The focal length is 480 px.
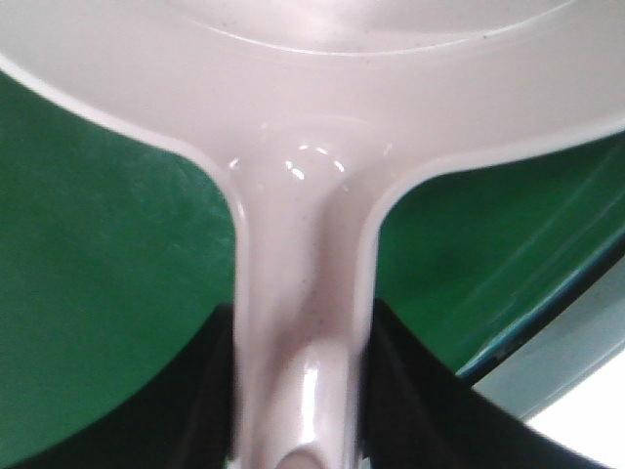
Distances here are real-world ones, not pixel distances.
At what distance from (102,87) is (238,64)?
0.124 ft

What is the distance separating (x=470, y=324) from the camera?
199 mm

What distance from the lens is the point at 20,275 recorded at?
0.239 meters

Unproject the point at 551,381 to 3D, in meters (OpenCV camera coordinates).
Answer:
(0.085, 0.057, 0.164)

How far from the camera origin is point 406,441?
6.5 centimetres

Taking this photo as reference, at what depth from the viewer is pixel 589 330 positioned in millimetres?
157

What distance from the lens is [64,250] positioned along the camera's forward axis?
0.221 m

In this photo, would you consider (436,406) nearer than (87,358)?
Yes

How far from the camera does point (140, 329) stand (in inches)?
9.27

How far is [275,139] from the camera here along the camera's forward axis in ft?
0.382

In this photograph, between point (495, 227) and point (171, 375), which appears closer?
point (171, 375)

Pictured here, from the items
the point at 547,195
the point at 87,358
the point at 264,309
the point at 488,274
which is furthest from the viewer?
the point at 87,358

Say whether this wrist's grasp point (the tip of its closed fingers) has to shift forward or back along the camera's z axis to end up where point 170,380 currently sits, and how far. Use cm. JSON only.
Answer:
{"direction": "back", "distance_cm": 3.8}

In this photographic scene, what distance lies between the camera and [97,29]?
0.127 metres

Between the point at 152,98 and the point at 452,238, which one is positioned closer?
the point at 152,98

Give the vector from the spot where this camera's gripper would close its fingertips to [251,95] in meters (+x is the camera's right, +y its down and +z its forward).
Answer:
(-0.013, -0.061, 0.008)

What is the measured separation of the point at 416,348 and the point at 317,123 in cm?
5.8

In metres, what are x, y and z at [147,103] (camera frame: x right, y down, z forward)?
(-0.037, -0.027, 0.119)

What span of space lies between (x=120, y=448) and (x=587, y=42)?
0.402 feet

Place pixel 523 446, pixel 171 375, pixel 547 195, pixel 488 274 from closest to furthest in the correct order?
pixel 523 446 < pixel 171 375 < pixel 547 195 < pixel 488 274

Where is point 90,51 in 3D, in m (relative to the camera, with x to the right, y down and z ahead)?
(-0.052, -0.040, 0.122)

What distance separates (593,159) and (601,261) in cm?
3.5

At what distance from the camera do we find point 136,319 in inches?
9.16

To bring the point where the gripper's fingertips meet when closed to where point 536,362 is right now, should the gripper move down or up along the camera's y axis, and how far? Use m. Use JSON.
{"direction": "down", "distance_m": 0.023}

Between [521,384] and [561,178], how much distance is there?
7.5 centimetres

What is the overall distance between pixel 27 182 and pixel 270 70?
5.16 inches

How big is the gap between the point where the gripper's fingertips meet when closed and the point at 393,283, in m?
0.087
